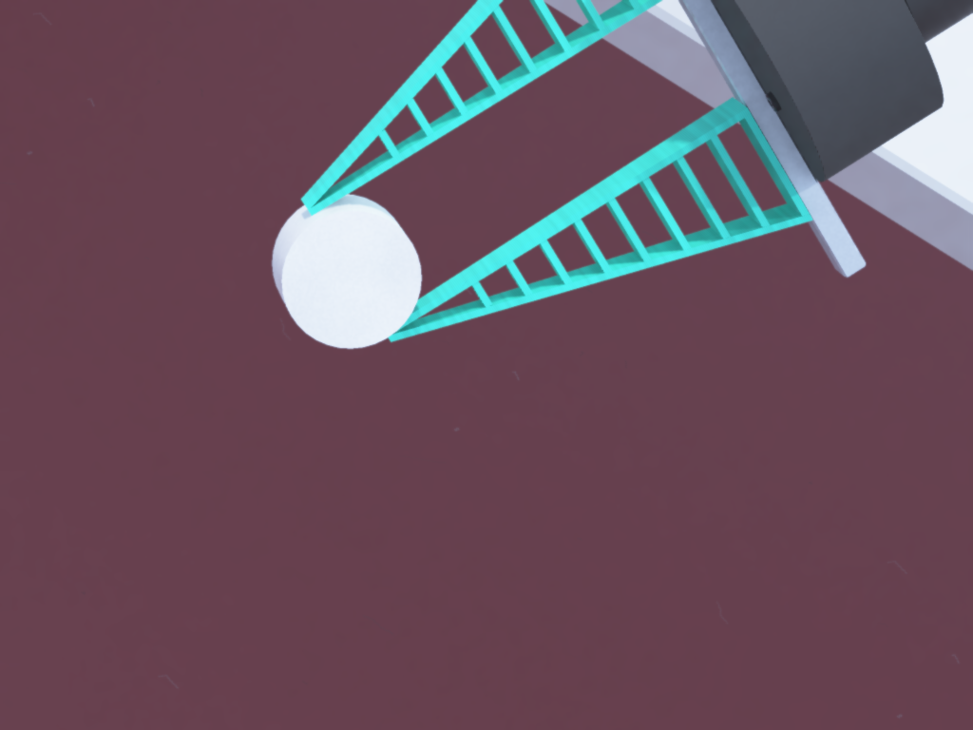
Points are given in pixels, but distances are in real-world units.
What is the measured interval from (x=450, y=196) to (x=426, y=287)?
4.8cm

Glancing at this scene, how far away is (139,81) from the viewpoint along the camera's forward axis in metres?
1.750

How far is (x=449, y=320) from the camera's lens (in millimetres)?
892

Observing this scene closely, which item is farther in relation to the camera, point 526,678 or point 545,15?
point 526,678

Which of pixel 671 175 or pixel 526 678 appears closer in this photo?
pixel 526 678

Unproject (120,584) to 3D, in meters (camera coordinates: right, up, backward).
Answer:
(-0.158, -0.094, -1.646)

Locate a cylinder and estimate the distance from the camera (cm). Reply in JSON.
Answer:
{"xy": [347, 272], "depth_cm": 87.9}

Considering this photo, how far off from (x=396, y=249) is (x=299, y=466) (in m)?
0.806

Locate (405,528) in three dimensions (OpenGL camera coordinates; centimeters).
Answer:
(-3.6, -7.1, -167.4)

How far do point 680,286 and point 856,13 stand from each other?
89.1 cm

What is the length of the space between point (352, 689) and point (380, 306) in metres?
0.773

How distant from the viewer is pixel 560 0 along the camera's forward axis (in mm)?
1093

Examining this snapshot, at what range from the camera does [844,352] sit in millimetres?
1738

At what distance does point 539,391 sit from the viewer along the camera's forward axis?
1.710 m

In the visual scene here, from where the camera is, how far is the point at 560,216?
89.4cm

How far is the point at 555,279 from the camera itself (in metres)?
0.899

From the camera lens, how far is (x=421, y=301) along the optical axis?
894 mm

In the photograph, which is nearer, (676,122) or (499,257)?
(499,257)
